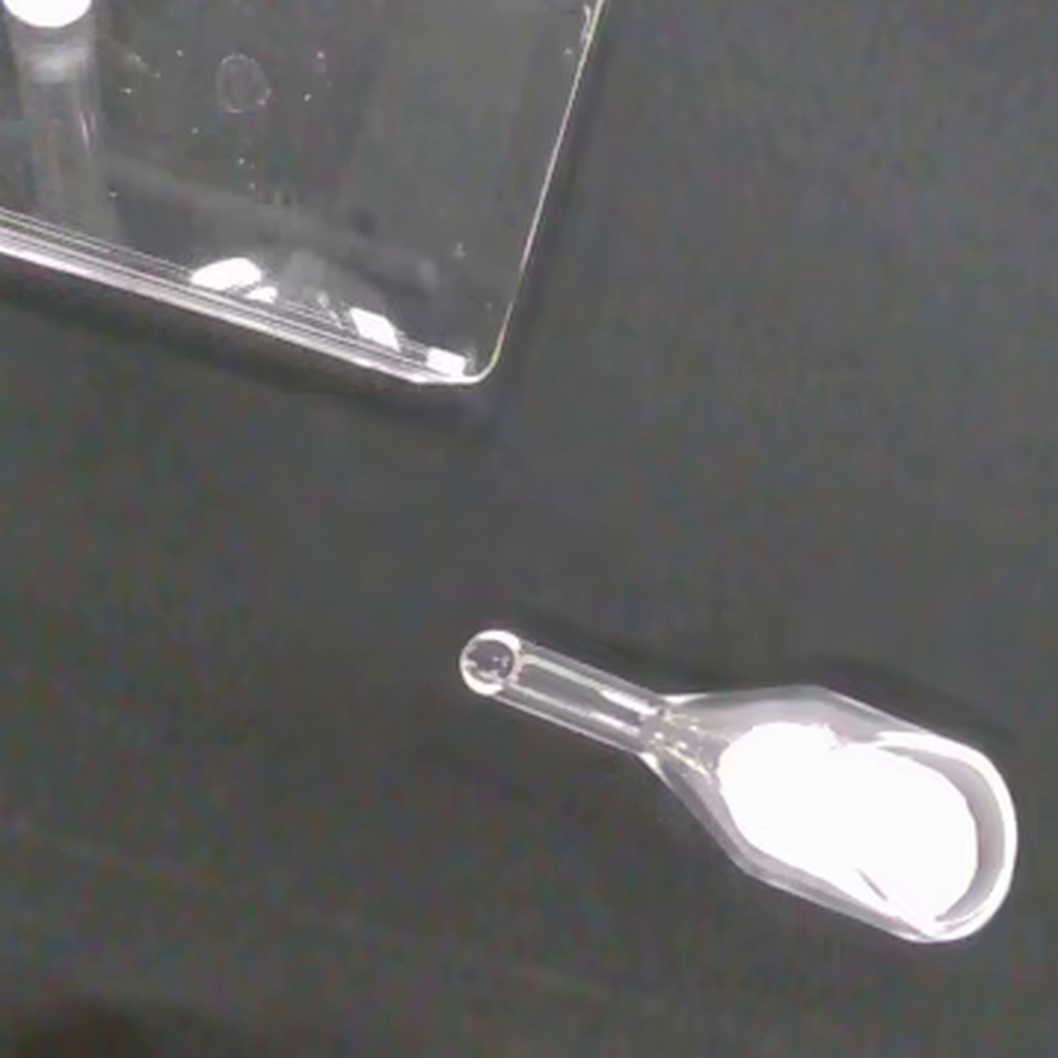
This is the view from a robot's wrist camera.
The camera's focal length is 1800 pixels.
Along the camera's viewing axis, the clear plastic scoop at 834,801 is 330 mm out.
